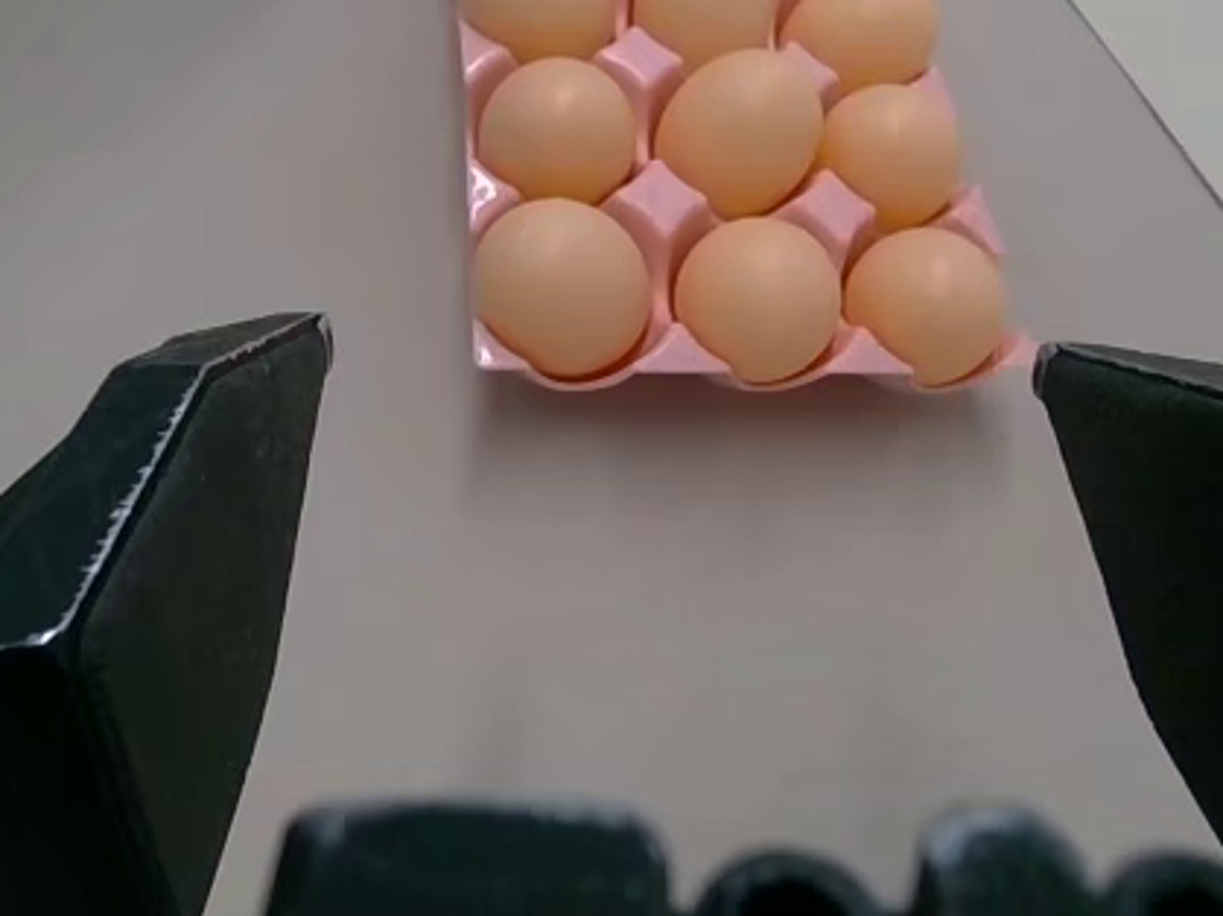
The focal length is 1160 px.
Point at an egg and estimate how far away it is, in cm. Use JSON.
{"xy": [561, 278], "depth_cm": 25.4}
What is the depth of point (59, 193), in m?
0.291
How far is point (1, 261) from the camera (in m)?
0.277
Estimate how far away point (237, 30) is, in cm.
33.9
